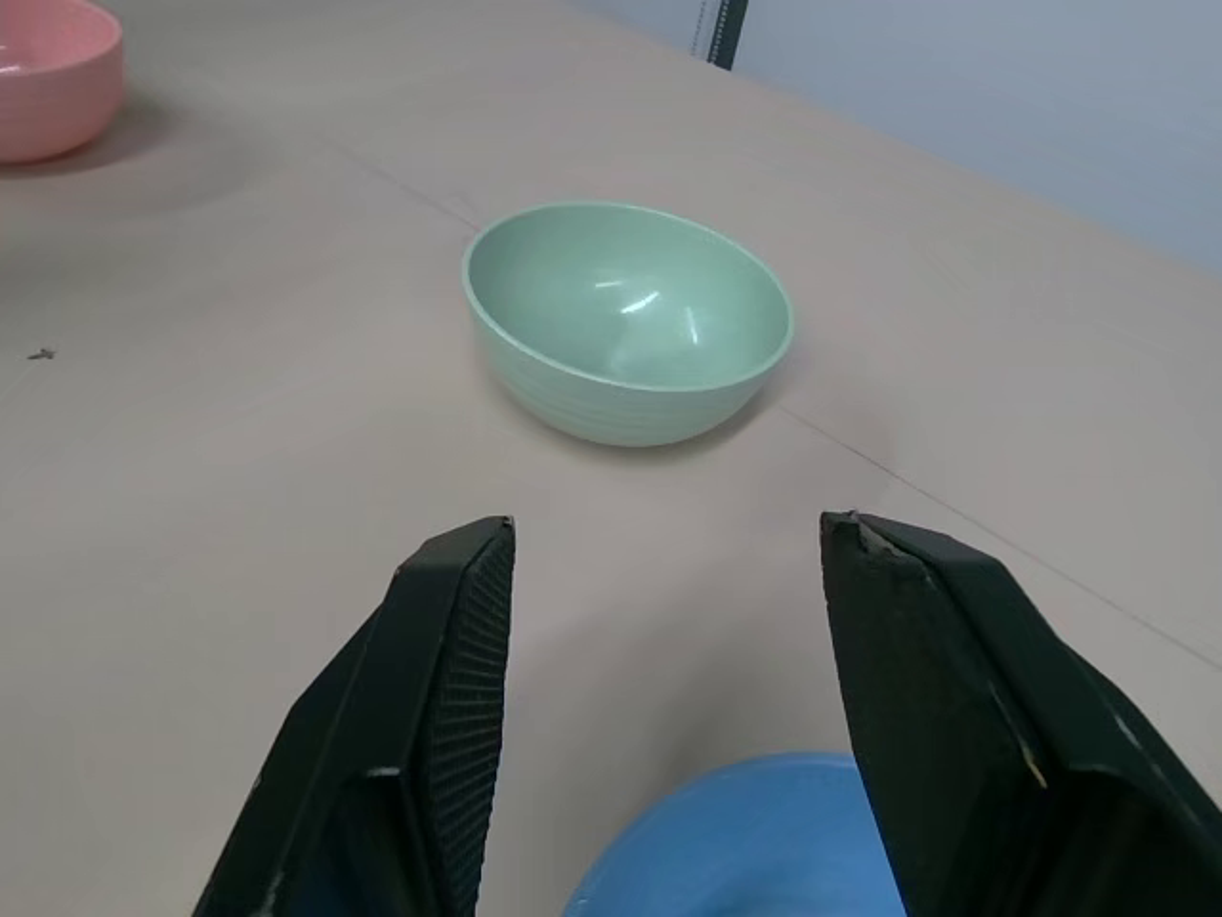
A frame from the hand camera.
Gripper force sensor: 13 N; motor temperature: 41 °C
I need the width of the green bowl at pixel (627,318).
Just about 12.5 cm.
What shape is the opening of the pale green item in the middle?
Its opening is round, though it looks oval from this angle.
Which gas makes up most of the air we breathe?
Nitrogen
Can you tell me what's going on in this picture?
Two dark gripper fingers reach over a pale surface with a light green bowl in the middle, part of a pink bowl-like container at the upper left and part of a round blue item at the bottom.
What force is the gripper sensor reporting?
13 N
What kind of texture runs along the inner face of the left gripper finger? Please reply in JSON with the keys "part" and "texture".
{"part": "left gripper finger, inner face", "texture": "ridged"}
